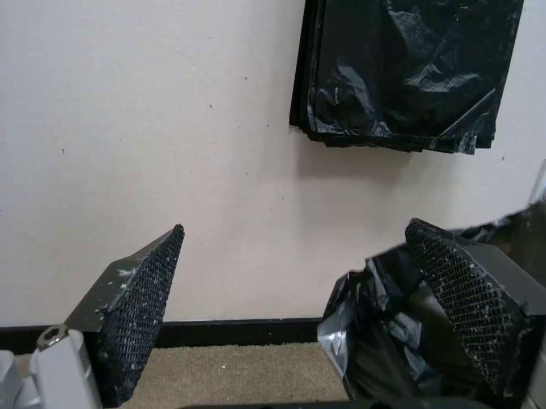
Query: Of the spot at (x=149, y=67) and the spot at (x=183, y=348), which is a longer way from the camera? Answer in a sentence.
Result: The spot at (x=183, y=348) is further away.
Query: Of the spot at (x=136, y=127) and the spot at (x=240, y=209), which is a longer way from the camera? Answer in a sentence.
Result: The spot at (x=240, y=209) is further away.
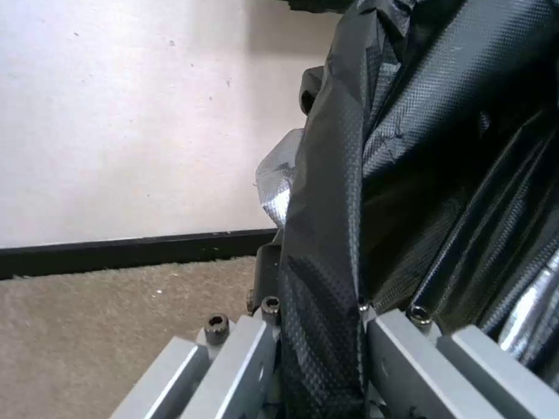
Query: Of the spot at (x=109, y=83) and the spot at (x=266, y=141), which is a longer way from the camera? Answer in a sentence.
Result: The spot at (x=266, y=141) is further away.
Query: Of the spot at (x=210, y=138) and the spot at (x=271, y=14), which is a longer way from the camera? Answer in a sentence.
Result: The spot at (x=210, y=138) is further away.
